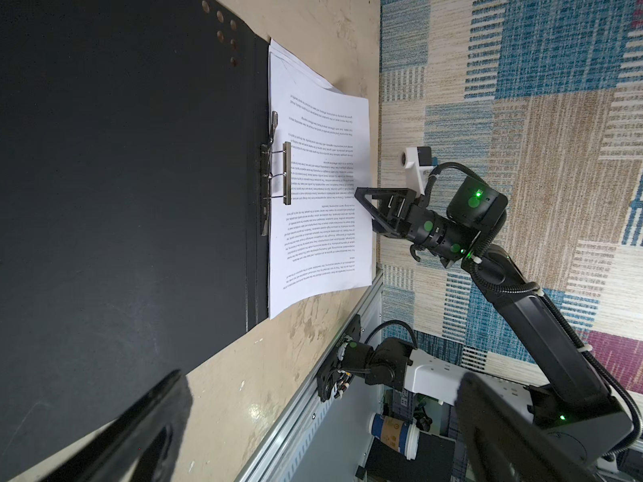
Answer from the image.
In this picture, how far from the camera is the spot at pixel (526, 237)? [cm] 62.1 cm.
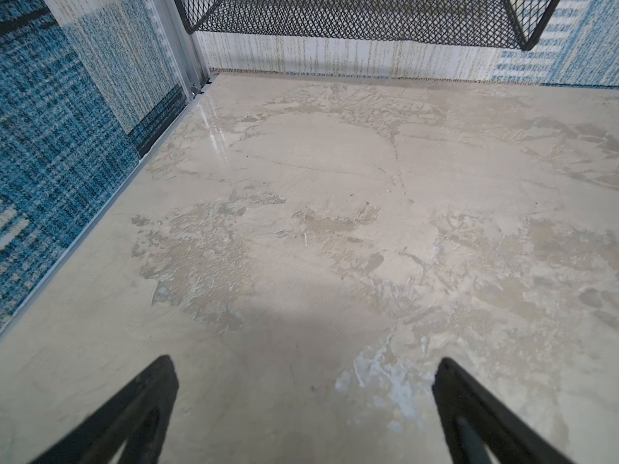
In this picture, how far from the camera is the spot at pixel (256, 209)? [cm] 23.0 cm.
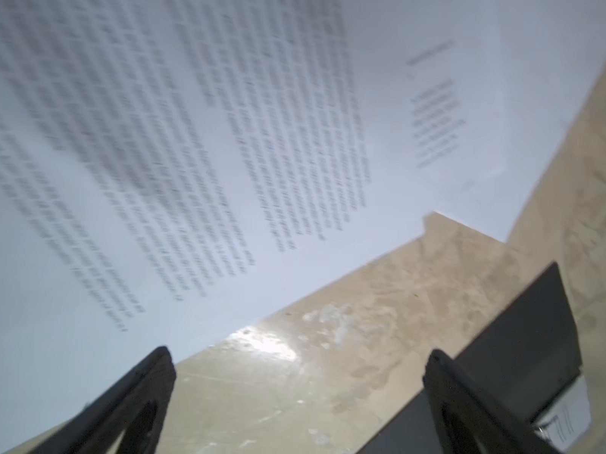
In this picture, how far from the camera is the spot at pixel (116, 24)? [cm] 9.8 cm.
